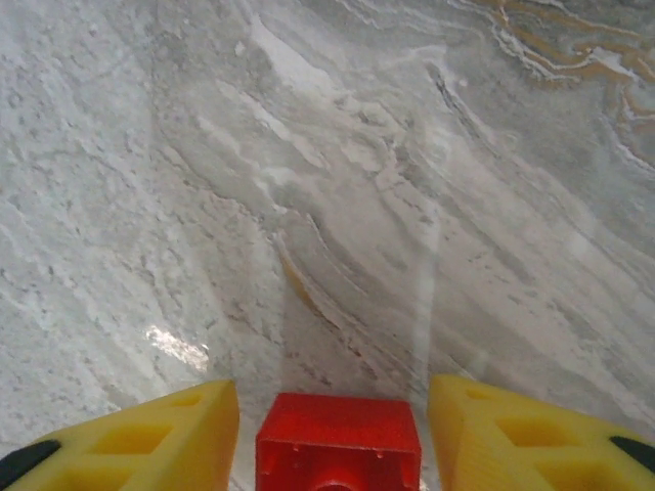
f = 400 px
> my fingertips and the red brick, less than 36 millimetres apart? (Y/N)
Y
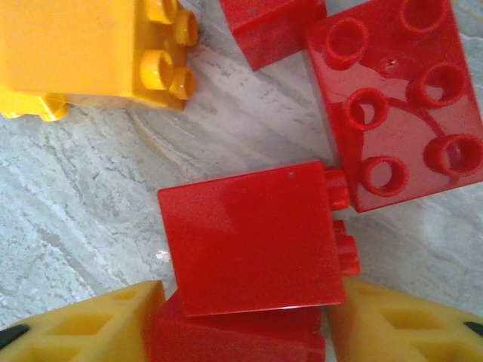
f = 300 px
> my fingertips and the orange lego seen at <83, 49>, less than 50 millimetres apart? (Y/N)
N
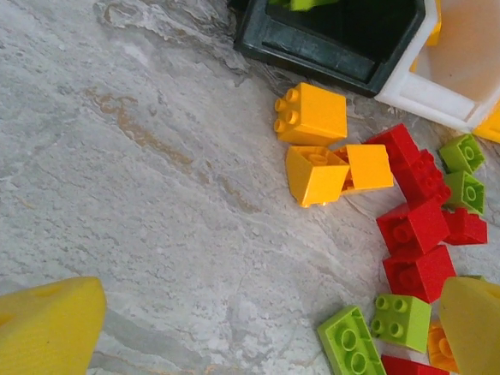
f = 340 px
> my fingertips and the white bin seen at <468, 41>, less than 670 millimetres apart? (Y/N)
Y
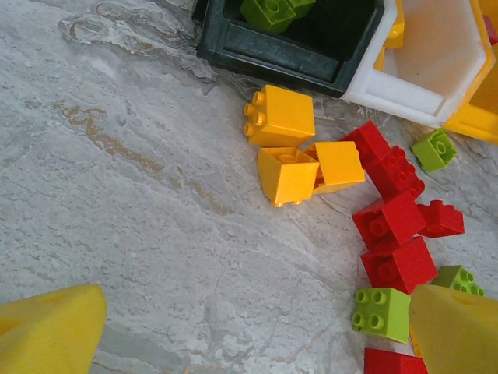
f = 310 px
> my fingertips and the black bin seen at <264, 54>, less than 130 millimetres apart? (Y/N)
N
